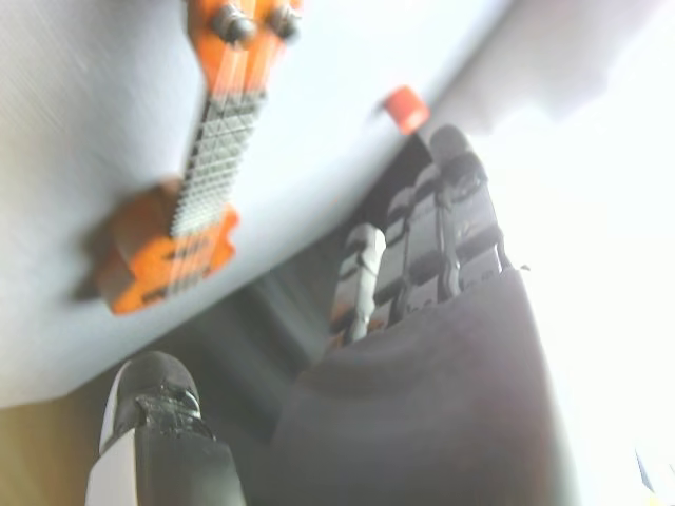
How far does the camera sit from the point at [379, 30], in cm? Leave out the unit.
22.7
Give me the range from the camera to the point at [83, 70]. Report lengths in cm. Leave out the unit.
12.3
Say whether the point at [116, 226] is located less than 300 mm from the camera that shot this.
Yes
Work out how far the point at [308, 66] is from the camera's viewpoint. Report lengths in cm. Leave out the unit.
21.2
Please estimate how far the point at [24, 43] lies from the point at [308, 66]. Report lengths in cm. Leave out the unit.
14.1
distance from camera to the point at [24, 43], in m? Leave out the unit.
0.103
